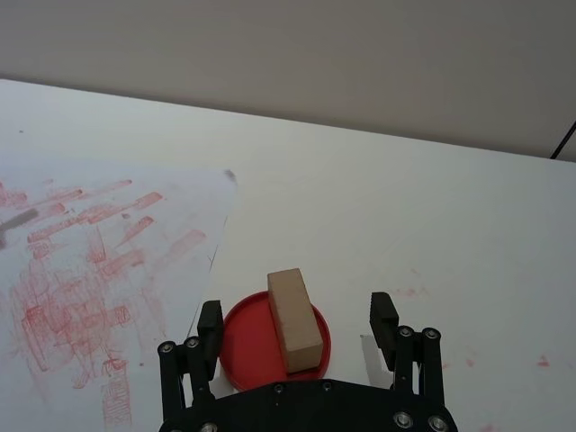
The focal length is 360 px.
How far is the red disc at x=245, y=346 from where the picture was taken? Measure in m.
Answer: Close to 0.197m.
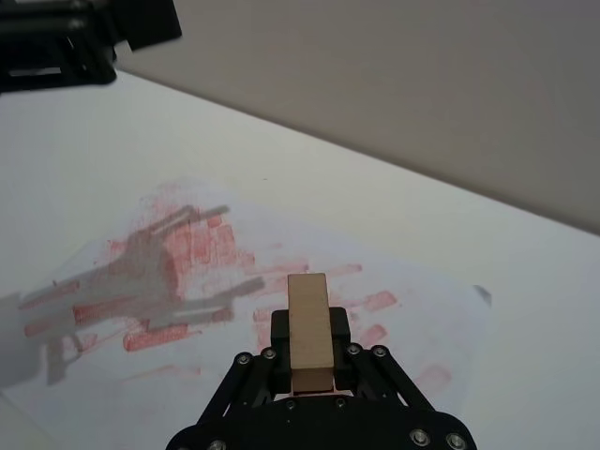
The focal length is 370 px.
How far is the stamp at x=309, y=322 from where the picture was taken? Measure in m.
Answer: Close to 0.158m.
